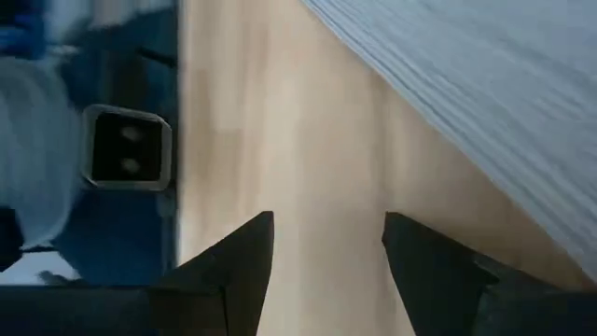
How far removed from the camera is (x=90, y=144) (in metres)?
0.15

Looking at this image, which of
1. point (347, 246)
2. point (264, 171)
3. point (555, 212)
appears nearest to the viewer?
point (555, 212)

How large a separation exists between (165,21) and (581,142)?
238 millimetres

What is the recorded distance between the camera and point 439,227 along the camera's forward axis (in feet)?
0.33

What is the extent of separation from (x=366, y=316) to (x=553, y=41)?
10.6cm

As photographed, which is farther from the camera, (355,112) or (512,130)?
(355,112)

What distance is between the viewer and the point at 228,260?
0.220 ft

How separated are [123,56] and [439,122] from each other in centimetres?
19.1

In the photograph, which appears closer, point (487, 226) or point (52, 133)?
point (487, 226)

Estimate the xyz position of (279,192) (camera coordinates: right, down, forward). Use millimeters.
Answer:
(-10, 10, 142)

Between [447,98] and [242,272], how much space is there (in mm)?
84

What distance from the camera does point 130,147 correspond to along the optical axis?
0.552 feet

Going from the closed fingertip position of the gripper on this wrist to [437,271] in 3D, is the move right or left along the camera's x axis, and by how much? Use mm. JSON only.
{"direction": "right", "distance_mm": 23}

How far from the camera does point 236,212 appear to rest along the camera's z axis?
0.16 m

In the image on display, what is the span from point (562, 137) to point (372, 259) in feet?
0.23

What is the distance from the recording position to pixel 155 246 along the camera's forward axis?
202 millimetres

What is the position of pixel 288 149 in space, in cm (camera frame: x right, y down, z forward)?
(-0.5, -1.0, 14.0)

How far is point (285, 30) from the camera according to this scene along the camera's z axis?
146 mm

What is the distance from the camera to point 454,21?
10.0cm

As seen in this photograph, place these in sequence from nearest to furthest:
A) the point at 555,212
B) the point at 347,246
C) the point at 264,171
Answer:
1. the point at 555,212
2. the point at 347,246
3. the point at 264,171

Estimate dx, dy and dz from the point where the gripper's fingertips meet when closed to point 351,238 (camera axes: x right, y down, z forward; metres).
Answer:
(0.009, 0.008, 0.009)

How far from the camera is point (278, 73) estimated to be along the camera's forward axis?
14.8cm

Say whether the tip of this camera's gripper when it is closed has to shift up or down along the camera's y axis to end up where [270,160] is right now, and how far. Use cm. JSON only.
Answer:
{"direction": "up", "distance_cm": 2.4}

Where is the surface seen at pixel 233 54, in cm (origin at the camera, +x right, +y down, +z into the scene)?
(-3.7, -6.5, 16.8)

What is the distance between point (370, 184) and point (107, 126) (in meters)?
0.14

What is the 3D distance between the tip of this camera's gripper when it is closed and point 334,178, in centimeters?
2.2
